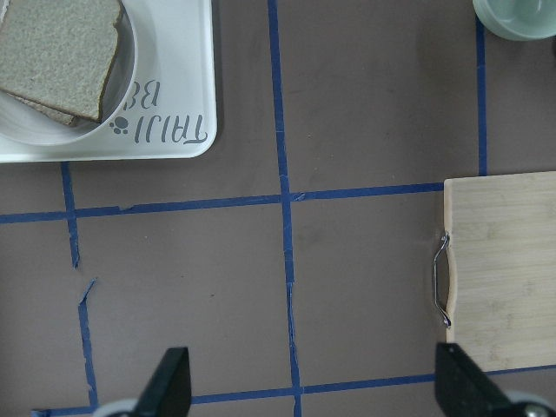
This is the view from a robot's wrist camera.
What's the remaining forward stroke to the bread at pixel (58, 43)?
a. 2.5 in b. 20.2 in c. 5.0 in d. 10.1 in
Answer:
d.
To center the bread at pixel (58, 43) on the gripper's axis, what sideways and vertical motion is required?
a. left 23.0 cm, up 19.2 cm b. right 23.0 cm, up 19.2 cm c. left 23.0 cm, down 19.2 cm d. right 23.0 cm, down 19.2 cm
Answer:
a.
